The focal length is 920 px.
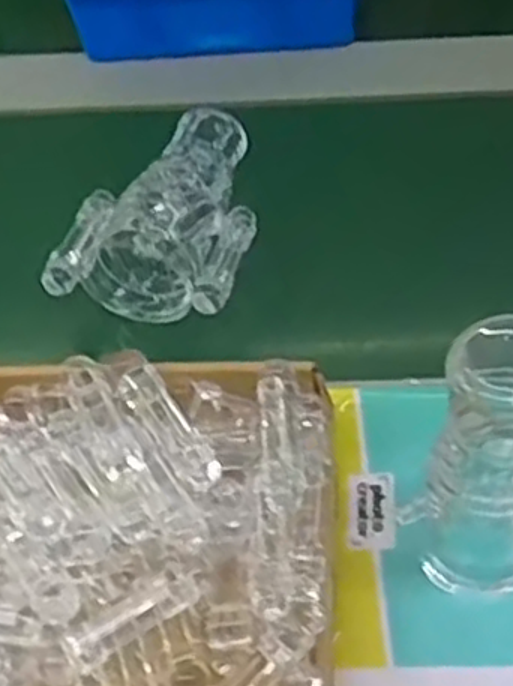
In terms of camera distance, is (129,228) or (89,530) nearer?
(89,530)

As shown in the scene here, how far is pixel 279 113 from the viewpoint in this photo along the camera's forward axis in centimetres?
95.9

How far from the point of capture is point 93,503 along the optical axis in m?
0.497

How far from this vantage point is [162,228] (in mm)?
633

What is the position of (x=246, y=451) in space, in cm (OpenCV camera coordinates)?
(-0.5, 6.1, 52.1)

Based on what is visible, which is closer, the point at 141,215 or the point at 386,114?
the point at 141,215

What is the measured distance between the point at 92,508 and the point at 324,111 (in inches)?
22.28

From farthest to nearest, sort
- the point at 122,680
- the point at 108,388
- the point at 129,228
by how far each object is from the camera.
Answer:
the point at 129,228 → the point at 108,388 → the point at 122,680

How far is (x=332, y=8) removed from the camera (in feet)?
2.607

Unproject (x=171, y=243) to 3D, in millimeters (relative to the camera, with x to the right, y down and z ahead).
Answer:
(-54, -65, 615)

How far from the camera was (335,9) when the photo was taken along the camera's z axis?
794 millimetres

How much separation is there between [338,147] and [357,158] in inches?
0.93

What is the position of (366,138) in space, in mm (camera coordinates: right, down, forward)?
(112, -206, 928)

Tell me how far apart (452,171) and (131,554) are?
551mm

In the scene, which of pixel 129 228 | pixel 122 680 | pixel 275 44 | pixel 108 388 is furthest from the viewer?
pixel 275 44

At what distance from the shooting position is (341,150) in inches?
37.43

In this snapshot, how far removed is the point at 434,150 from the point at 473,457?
545 mm

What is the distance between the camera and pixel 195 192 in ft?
2.170

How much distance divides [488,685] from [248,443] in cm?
18.5

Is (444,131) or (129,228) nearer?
(129,228)

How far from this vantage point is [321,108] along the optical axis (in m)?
0.936

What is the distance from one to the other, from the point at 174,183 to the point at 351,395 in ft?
0.673

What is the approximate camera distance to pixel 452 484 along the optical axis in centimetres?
42.4
